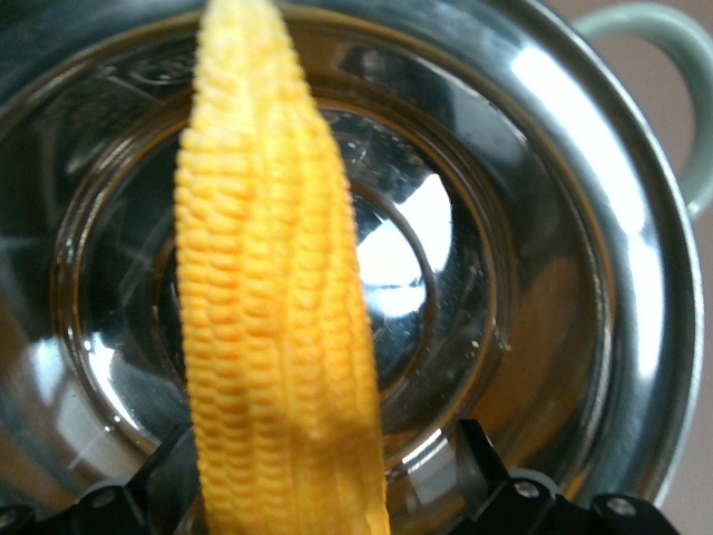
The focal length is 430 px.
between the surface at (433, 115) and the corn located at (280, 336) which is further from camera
The surface at (433, 115).
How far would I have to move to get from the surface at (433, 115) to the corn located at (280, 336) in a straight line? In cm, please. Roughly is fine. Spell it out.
Ten centimetres.
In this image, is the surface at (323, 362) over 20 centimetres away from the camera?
No.
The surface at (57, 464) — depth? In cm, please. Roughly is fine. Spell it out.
Seventeen centimetres.
